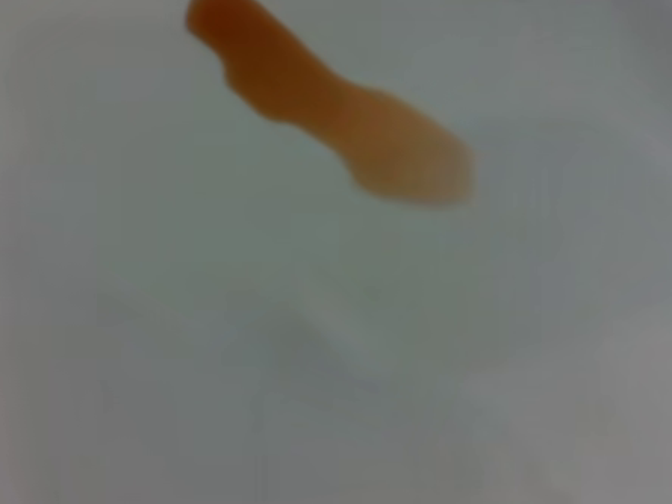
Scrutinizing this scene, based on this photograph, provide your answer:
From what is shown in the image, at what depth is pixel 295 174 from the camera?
0.289 meters

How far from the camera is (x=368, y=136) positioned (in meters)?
0.305

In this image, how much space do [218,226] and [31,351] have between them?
2.59 inches

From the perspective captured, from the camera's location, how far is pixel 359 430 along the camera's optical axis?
9.98 inches

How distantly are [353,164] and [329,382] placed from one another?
0.076m

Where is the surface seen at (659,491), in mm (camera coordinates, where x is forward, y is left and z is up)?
(272, -92, -68)

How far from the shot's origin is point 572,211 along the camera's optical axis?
12.40 inches

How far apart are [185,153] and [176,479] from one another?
0.329 ft

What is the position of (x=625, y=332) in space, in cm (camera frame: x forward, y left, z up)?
(29.7, -9.0, -2.5)

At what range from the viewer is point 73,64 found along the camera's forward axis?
28.4 cm

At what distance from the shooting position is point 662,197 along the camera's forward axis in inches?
12.99

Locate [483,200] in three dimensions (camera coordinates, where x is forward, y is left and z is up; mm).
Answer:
(306, -48, 17)

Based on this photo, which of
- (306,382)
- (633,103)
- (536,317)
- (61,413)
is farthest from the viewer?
(633,103)

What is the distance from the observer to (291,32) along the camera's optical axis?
317mm

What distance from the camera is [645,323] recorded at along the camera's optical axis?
0.301m

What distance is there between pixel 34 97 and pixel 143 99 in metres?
0.033

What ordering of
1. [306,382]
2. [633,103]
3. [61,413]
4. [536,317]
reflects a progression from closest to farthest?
1. [61,413]
2. [306,382]
3. [536,317]
4. [633,103]

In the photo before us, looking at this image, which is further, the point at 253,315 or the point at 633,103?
the point at 633,103

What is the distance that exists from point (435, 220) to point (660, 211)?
8.5cm

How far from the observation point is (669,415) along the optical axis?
0.940 ft

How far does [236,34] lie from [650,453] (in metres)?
0.184

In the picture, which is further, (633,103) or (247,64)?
(633,103)

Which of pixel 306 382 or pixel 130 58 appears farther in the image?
pixel 130 58
